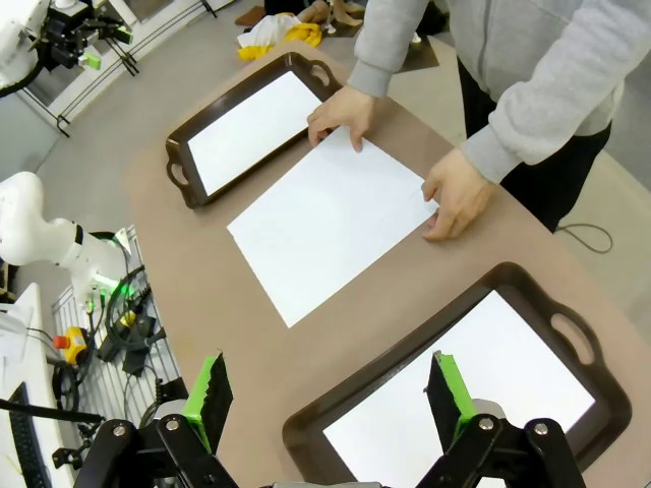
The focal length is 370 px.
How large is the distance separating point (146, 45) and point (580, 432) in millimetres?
4519

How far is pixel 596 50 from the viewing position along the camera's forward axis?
281 millimetres

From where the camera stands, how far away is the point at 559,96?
332mm

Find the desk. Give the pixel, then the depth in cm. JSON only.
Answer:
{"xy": [235, 337], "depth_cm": 56.1}

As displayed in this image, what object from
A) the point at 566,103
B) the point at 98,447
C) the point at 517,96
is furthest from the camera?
the point at 517,96

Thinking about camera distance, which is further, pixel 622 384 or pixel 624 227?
pixel 624 227

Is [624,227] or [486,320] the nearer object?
[486,320]

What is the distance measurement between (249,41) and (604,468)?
2.791 meters

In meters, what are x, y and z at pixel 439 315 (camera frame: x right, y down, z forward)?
(0.141, 0.077, 0.448)

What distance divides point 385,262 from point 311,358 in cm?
17.4

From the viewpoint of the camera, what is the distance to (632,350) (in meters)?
0.361

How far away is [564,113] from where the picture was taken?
13.40 inches

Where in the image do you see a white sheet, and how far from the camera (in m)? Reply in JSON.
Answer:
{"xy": [519, 371], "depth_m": 0.406}

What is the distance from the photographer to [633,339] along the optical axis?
366mm

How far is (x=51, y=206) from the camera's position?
267.8 cm

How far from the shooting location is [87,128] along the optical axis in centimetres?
305.4

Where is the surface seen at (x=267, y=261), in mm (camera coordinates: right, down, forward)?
(-102, 12, 599)

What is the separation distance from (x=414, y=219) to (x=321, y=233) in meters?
0.149

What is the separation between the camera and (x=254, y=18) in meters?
2.758
